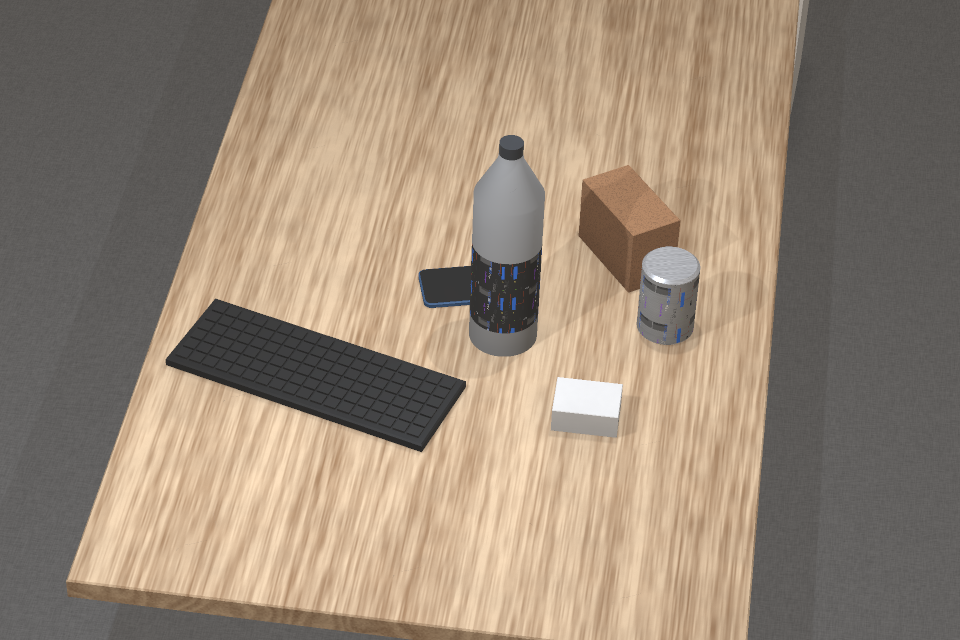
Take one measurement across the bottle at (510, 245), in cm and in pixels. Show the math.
Physical size ≈ 8.5 cm
Edges: (472, 244), (541, 247)
Size in the image = √((541 − 472)² + (247 − 244)²) = 69 px
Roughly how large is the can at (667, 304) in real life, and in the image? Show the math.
Physical size ≈ 12.7 cm
Edges: (663, 344), (673, 247)
Size in the image = √((673 − 663)² + (344 − 247)²) = 98 px
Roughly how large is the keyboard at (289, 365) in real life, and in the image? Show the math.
Physical size ≈ 35.7 cm
Edges: (188, 331), (444, 417)
Size in the image = √((444 − 188)² + (417 − 331)²) = 270 px
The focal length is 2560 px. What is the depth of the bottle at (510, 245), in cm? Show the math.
Distance = focal length × physical size ÷ size in the image = 2560 × 8.5 ÷ 69 = 315.4 cm
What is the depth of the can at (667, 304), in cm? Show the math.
Distance = focal length × physical size ÷ size in the image = 2560 × 12.7 ÷ 98 = 331.8 cm
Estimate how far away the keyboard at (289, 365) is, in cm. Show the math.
Distance = focal length × physical size ÷ size in the image = 2560 × 35.7 ÷ 270 = 338.5 cm
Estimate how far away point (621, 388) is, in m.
3.18
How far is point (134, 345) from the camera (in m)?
4.17
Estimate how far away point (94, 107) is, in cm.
464.1
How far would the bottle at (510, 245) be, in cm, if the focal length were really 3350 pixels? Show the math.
Distance = focal length × physical size ÷ size in the image = 3350 × 8.5 ÷ 69 = 412.7 cm
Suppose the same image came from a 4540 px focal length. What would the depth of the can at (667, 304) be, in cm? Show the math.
Distance = focal length × physical size ÷ size in the image = 4540 × 12.7 ÷ 98 = 588.3 cm
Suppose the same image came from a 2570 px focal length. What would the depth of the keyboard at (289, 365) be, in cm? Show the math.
Distance = focal length × physical size ÷ size in the image = 2570 × 35.7 ÷ 270 = 339.8 cm
